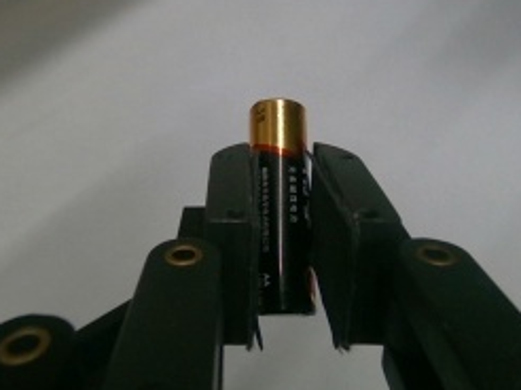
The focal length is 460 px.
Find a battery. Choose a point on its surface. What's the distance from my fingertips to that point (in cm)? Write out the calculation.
Where the fingertips would meet: at (275, 183), depth ≈ 11.2 cm
Battery: at (278, 134), depth ≈ 9.7 cm
Forward = object depth - fingertip depth = 9.7 - 11.2 = -1.5 cm
Right of the fingertips ≈ -0.1 cm
Down from the fingertips ≈ -1.1 cm
Total distance = √(forward² + right² + down²) = √((-1.5)² + (-0.1)² + (-1.1)²) = 1.9 cm
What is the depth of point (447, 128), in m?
0.193
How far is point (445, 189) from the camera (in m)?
0.179
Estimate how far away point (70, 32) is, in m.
0.201
